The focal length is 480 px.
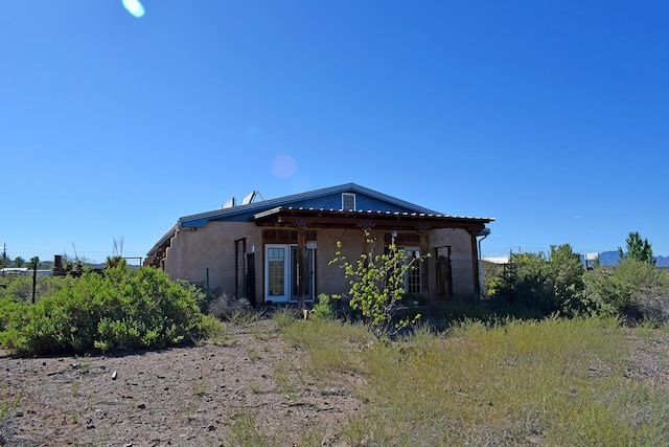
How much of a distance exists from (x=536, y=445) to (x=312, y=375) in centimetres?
312

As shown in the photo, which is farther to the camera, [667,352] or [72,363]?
[667,352]

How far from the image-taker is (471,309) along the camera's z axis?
13.0 meters

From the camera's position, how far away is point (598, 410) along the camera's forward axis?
438 cm

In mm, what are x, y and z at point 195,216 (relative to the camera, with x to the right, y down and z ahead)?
(-4217, -223, 14562)

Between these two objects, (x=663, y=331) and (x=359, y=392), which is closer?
(x=359, y=392)

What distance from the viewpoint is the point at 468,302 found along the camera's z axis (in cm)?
1548

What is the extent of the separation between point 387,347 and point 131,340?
14.7 ft

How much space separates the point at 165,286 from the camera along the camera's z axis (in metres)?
9.78

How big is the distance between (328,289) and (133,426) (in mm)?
11569

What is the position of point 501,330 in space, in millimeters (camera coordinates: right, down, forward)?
(3230, 2066, 9266)

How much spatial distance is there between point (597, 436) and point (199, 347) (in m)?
6.56

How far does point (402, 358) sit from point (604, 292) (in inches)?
368

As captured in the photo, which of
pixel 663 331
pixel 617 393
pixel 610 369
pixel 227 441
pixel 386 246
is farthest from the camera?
pixel 386 246

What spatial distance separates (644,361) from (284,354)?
594cm

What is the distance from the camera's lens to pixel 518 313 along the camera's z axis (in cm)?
1262

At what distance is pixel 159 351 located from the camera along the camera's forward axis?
8.27 m

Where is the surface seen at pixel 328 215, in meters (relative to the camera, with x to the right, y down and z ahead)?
(-0.16, -0.24, 13.53)

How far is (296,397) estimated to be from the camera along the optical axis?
554 cm

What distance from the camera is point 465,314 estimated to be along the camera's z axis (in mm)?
12500

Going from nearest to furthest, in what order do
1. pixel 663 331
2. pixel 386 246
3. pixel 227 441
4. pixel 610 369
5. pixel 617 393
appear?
pixel 227 441, pixel 617 393, pixel 610 369, pixel 663 331, pixel 386 246

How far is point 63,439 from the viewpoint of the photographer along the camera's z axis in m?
4.27

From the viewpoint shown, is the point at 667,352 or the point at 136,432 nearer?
the point at 136,432
